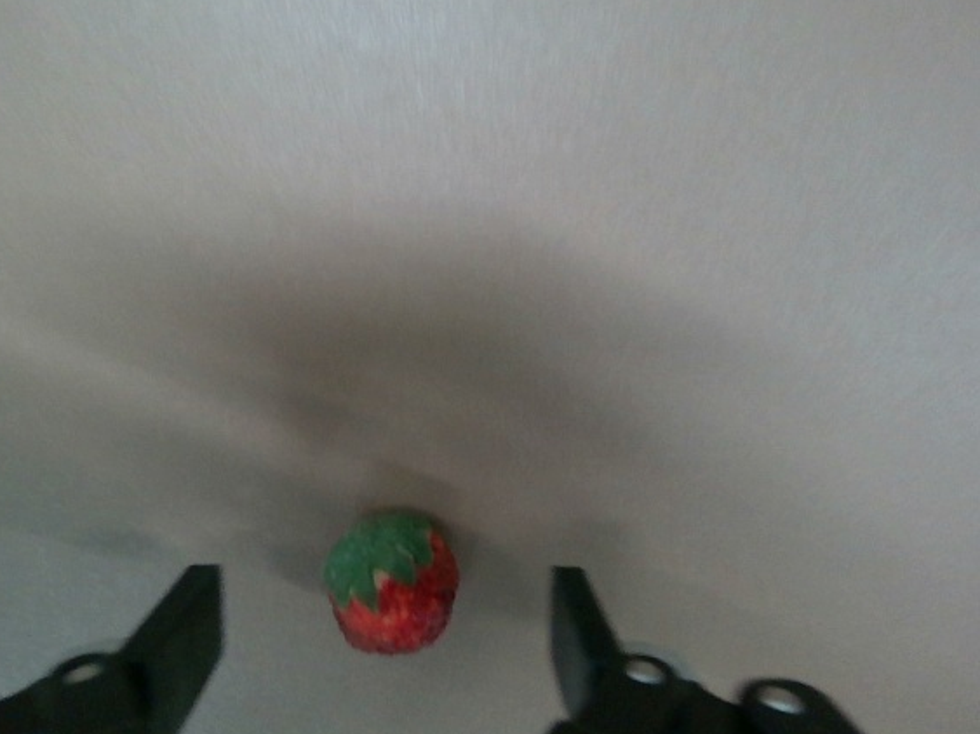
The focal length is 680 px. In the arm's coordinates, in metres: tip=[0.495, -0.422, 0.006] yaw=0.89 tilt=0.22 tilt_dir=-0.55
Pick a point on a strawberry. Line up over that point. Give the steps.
Strawberry: pixel (390, 573)
Going straight down, the gripper lands at: (386, 591)
Error right in the image ~ 0.002 m
Error up in the image ~ 0.013 m
Image right, in the arm's axes = (cos(yaw), sin(yaw)) = (cos(0.89), sin(0.89)) = (0.629, 0.777)
Image up, in the arm's axes = (-sin(yaw), cos(yaw)) = (-0.777, 0.629)
Move = error right * image right + error up * image up = 0.002 * (0.629, 0.777) + 0.013 * (-0.777, 0.629) = (-0.009, 0.010) m
Target = tip + move = (0.495, -0.422) + (-0.009, 0.010) = (0.486, -0.412) m
Length of the move = sqrt((-0.009)**2 + 0.010**2) = 0.013 m
Lined up before moving (within 0.02 m)? 0.013 < 0.02, so yes
